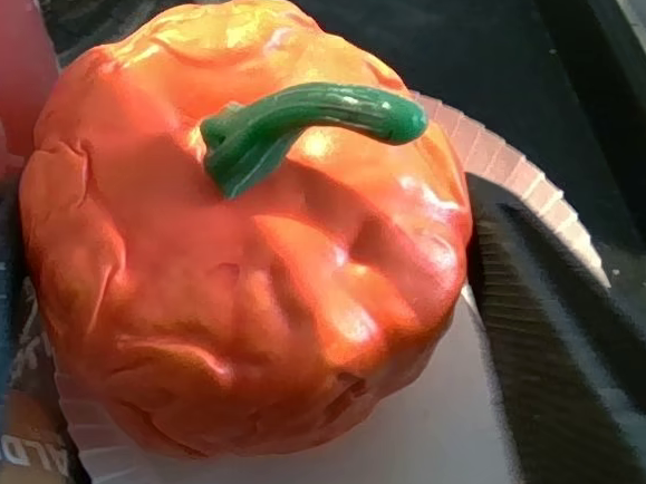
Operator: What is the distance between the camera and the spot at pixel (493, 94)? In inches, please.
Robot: 7.0in.
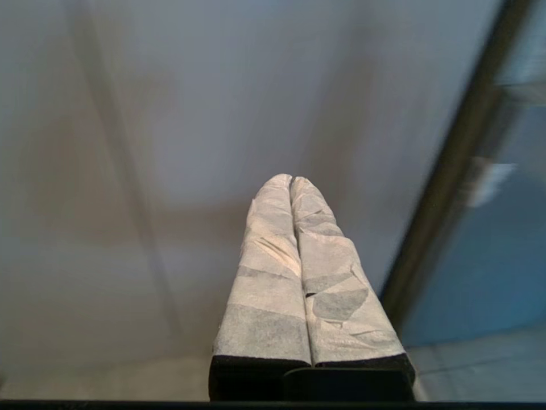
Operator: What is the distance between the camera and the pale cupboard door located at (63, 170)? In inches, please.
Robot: 21.3in.
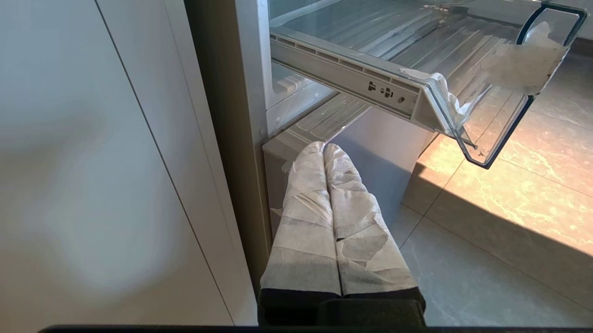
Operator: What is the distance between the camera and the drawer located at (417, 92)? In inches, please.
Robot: 11.2in.
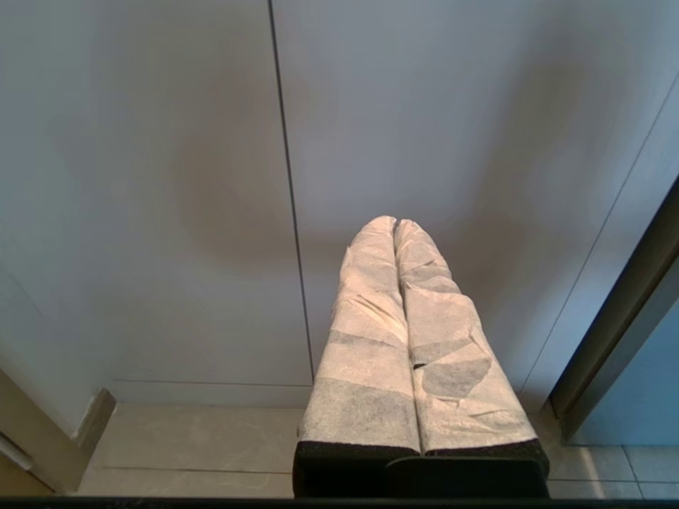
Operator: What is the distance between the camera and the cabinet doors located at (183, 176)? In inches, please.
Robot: 25.2in.
